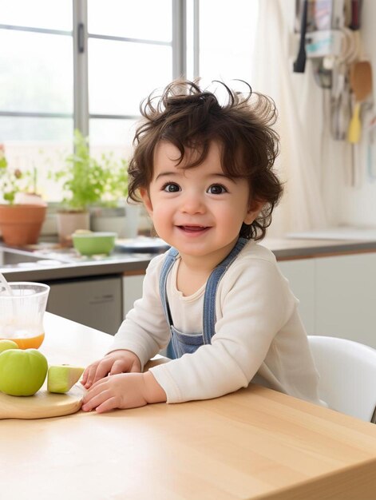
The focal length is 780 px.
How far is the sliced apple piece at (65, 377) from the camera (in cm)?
100.2
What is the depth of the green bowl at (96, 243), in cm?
270.1
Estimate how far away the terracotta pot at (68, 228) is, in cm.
306.2
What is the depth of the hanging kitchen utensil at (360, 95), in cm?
354.3
